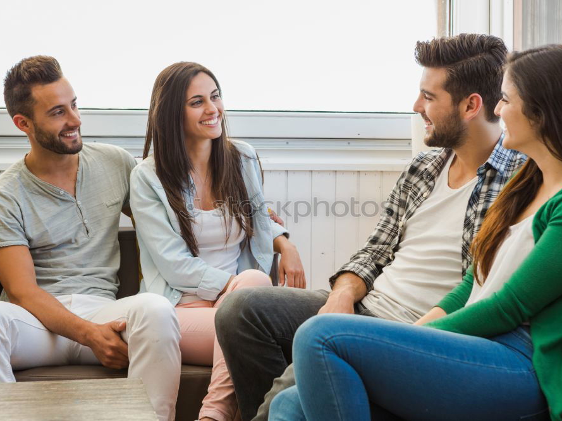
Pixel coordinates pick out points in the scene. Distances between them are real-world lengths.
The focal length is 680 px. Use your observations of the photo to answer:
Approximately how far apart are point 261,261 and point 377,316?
0.55 meters

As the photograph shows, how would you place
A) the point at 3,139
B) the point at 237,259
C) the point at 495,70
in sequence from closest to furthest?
the point at 495,70, the point at 237,259, the point at 3,139

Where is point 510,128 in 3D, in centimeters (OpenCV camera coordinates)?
(46, -16, 136)

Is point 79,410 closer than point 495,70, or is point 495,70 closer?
point 79,410

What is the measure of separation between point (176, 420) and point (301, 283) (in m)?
0.59

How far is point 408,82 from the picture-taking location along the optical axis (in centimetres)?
296

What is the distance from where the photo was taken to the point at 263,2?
9.31ft

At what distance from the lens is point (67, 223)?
83.4 inches

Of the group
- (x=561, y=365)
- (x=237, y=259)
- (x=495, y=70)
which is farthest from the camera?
(x=237, y=259)

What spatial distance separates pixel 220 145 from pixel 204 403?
2.81 ft

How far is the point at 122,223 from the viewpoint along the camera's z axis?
2.80 metres

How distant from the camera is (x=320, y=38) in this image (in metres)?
2.88

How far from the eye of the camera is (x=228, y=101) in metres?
2.87

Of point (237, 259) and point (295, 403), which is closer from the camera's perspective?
point (295, 403)

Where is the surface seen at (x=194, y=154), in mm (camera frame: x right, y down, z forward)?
(-285, -183, 2253)

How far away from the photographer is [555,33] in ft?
7.66

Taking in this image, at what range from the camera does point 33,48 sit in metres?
2.74

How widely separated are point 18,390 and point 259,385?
0.61 m

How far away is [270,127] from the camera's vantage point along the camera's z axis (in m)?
2.83

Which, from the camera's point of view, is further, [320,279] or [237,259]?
[320,279]

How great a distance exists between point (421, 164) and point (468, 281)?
498mm

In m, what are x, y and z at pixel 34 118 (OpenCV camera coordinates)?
(-0.77, -0.29, 2.13)

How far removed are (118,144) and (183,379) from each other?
1.23 meters
